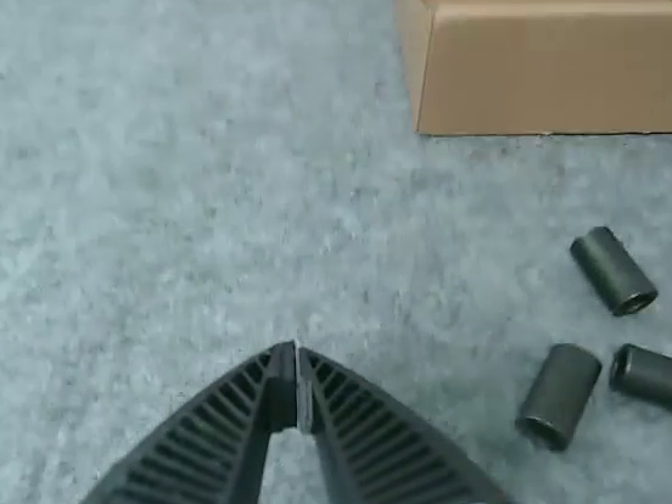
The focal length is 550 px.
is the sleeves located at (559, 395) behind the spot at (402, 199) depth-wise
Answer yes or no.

No

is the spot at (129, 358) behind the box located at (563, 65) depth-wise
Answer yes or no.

No

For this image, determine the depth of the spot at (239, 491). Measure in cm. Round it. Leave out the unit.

8

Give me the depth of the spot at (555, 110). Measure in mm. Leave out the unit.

278

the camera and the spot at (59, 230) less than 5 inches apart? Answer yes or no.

No

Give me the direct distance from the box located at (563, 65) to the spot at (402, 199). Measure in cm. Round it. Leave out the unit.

10

